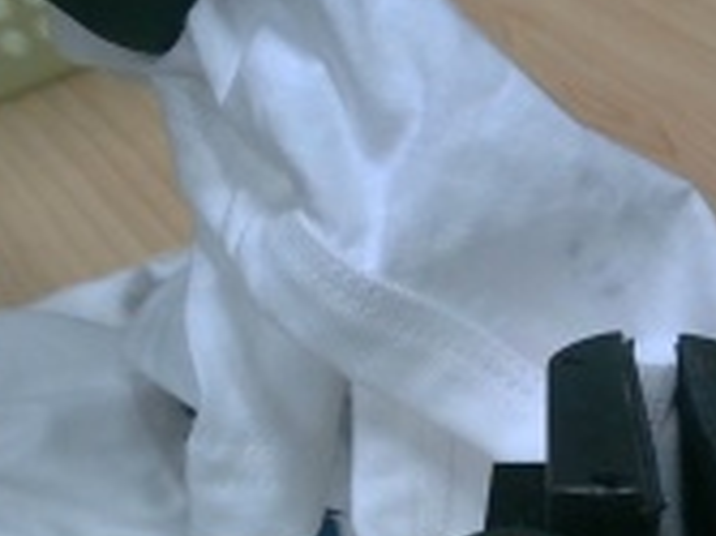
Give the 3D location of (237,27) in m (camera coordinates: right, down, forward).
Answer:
(-0.018, -0.039, 0.164)

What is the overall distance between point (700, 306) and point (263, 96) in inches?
2.91

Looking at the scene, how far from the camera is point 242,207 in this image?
0.582ft

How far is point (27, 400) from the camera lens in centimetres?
30.5

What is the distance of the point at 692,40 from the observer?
1.278 feet

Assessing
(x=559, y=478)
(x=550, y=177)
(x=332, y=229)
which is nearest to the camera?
(x=559, y=478)

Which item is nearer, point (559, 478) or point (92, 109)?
point (559, 478)

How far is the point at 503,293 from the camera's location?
125 mm

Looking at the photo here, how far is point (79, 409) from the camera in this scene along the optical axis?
0.298m

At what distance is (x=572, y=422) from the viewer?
0.083 m

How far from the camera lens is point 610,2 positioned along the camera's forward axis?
1.370 feet

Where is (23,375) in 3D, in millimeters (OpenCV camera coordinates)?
(-99, 34, 313)

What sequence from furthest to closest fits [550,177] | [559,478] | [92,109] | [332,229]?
[92,109] → [332,229] → [550,177] → [559,478]

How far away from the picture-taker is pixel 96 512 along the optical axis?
0.892ft

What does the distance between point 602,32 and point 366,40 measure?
28.5cm

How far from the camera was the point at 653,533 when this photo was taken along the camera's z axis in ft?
0.232

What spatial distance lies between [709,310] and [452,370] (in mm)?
36

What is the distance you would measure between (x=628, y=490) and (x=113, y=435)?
23.7 cm

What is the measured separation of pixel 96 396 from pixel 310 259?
6.83 inches

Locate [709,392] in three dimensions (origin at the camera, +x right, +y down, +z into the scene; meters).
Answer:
(0.034, 0.012, 0.087)

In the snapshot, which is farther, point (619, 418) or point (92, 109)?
point (92, 109)

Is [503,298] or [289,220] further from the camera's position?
[289,220]

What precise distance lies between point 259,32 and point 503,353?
0.069 meters
